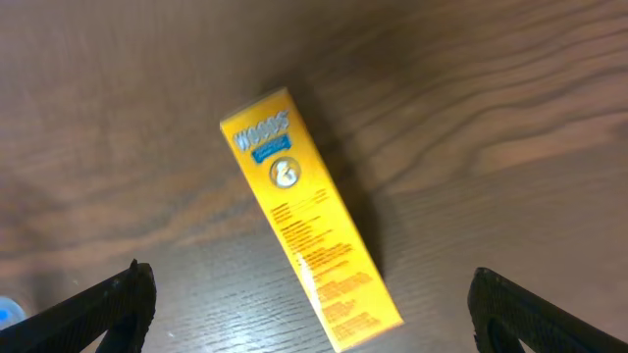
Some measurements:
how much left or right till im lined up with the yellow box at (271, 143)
That's 2.2 cm left.

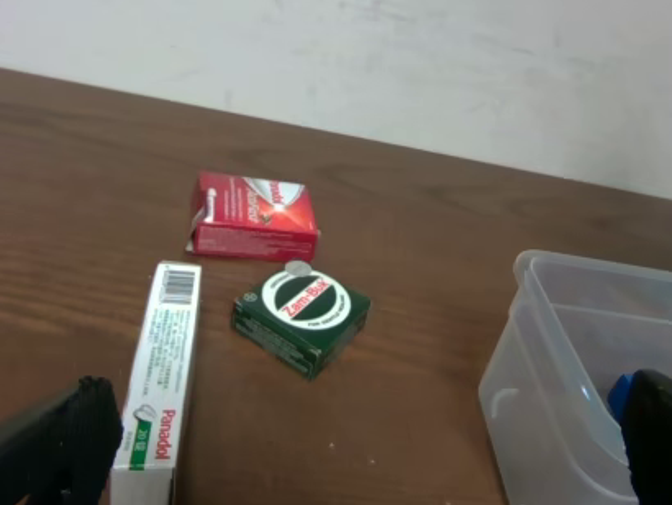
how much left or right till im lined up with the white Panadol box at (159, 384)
That's 8.4 cm left.

